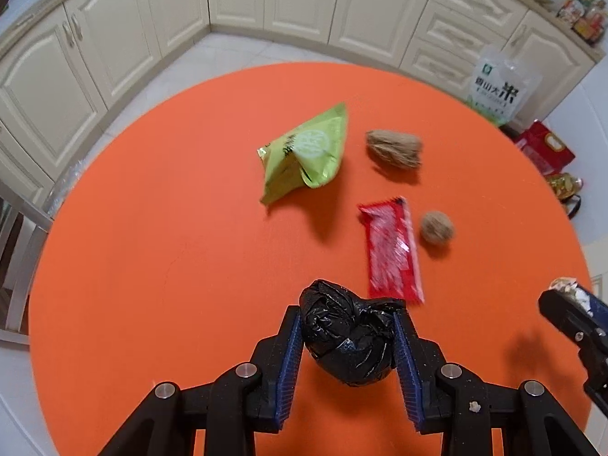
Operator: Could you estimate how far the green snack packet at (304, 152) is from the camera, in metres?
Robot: About 0.175 metres.
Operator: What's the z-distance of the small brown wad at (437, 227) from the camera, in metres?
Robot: Roughly 0.200 metres from the viewpoint.
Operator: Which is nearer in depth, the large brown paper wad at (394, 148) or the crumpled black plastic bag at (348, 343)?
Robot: That's the crumpled black plastic bag.
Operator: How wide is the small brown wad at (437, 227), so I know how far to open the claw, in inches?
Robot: About 1.0 inches.
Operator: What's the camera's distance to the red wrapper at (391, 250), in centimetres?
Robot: 20.3 centimetres, roughly.
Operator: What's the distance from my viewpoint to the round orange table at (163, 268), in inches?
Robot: Depth: 6.9 inches.
